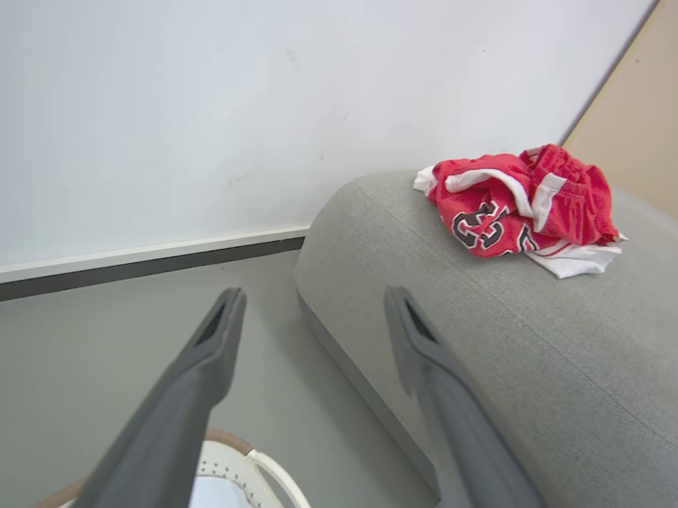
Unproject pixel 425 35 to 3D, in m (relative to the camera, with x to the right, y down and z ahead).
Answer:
(0.177, -0.451, 0.737)

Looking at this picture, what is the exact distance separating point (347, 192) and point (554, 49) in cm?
94.8

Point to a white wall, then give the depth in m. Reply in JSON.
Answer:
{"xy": [137, 105], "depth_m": 0.481}

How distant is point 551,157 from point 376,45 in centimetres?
41.3

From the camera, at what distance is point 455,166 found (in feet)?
1.569

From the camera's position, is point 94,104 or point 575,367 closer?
point 575,367

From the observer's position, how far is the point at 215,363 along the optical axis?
0.079 meters

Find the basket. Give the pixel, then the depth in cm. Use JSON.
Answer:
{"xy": [237, 466], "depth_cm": 34.5}

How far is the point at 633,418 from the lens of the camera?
1.074ft

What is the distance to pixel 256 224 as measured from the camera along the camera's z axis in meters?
0.765

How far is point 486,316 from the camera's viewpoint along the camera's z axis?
0.397m

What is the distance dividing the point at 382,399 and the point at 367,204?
289mm

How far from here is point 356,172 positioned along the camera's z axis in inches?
34.17

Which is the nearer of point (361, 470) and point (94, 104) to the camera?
point (94, 104)

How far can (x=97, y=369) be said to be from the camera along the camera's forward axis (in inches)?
18.99

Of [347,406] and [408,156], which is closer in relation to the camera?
[347,406]

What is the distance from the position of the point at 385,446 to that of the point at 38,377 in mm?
540

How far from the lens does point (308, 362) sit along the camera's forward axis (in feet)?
2.084

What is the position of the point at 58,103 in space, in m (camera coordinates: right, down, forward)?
(-0.369, -0.200, 0.419)
